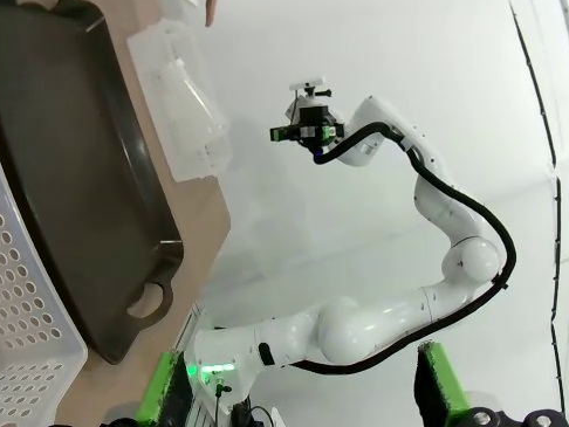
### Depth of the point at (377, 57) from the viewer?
1.256 meters

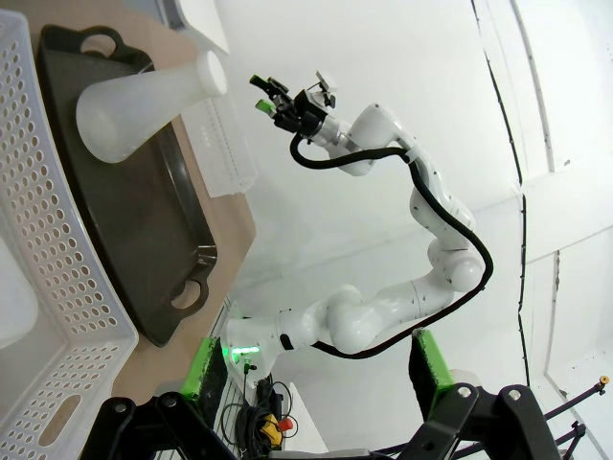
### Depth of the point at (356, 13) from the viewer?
1.006 meters

